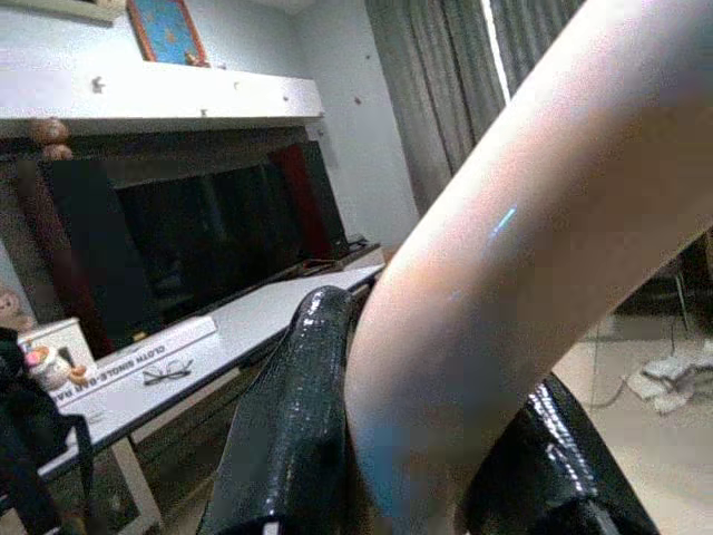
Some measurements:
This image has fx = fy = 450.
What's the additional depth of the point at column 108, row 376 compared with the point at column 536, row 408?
That's about 1.093m.
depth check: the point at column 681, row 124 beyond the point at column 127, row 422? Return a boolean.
False
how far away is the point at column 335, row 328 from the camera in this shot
0.075m, roughly.
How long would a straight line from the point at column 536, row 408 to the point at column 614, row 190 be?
Straight line: 0.031m.
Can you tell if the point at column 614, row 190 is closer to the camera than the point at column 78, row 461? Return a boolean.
True
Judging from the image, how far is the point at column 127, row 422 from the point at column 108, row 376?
About 0.270m, straight-line.
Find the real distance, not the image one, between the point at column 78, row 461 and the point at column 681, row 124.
Roughly 1.013m.
